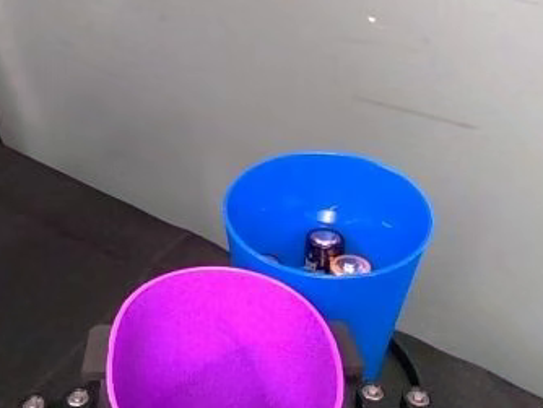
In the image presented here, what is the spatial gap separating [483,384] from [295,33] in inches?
16.31

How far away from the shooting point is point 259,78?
729mm

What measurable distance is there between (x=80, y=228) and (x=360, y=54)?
0.338 metres

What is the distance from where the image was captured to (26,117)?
1.051 m

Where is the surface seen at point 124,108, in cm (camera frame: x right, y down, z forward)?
(-21.0, -13.7, 89.0)

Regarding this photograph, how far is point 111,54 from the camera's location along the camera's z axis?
2.740ft

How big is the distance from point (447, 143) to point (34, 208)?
15.82 inches

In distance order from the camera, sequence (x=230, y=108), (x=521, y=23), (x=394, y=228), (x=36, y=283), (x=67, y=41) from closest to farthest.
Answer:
(x=394, y=228) < (x=36, y=283) < (x=521, y=23) < (x=230, y=108) < (x=67, y=41)

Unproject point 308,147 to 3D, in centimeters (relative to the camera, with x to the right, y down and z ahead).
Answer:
(4.0, -6.7, 75.5)

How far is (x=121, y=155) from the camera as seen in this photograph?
3.164 feet

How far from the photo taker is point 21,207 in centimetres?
47.1

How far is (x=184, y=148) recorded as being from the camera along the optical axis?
34.32 inches

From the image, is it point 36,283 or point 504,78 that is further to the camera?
point 504,78

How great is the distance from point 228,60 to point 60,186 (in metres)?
0.312

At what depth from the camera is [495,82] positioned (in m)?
0.594

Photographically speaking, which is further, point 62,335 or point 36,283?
point 36,283

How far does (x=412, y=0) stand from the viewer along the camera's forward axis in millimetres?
585
